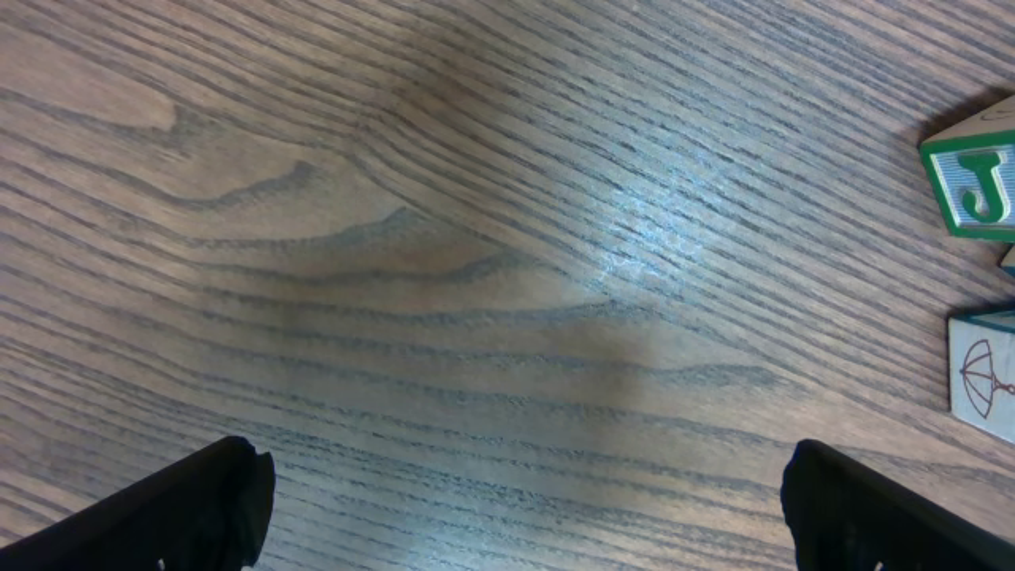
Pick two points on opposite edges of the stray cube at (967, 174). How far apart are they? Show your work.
Actual size ≈ 3.1 cm
Opposite edges: (967, 119), (967, 237)
Size in pixels = 237 - 119 = 118 px
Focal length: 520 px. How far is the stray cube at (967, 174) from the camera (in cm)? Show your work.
Depth = focal length · actual size / size in pixels = 520 · 3.1 / 118 = 13.7 cm
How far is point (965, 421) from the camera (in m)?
0.150
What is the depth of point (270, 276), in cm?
14.7
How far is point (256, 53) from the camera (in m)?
0.138
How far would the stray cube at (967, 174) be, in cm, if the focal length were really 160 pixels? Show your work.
Depth = focal length · actual size / size in pixels = 160 · 3.1 / 118 = 4.2 cm
